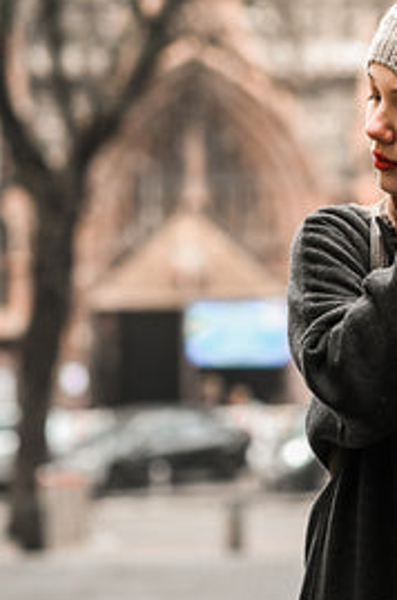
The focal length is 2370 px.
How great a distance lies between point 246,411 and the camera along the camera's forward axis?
39.2 meters

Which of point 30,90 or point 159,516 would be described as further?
point 30,90

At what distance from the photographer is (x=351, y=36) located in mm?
40827

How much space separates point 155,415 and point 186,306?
4.80 m

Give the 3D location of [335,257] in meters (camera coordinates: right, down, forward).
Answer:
(0.18, -0.05, 3.03)

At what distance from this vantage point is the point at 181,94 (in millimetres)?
41166

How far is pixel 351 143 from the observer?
1604 inches

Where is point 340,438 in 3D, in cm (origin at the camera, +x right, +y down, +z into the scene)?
(17, 17, 292)

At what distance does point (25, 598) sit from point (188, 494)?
18.2m

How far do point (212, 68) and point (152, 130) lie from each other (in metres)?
1.61

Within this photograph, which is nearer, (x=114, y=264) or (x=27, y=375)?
(x=27, y=375)

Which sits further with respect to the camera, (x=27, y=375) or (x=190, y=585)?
(x=27, y=375)

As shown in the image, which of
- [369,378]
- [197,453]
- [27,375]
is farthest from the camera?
[197,453]

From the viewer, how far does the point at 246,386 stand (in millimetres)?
42437

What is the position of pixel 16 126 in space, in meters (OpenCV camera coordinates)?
(-1.64, -1.57, 21.41)

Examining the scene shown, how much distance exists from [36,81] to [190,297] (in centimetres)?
498

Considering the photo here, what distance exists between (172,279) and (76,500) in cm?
1736

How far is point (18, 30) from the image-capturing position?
3929cm

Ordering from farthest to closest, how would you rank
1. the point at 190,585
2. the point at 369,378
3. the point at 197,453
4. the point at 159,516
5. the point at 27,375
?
the point at 197,453 > the point at 159,516 > the point at 27,375 > the point at 190,585 > the point at 369,378

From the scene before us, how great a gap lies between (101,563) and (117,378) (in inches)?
849

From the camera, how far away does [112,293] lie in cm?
4019

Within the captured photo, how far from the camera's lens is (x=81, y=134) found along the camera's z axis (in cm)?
2153

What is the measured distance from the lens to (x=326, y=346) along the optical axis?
9.42 feet
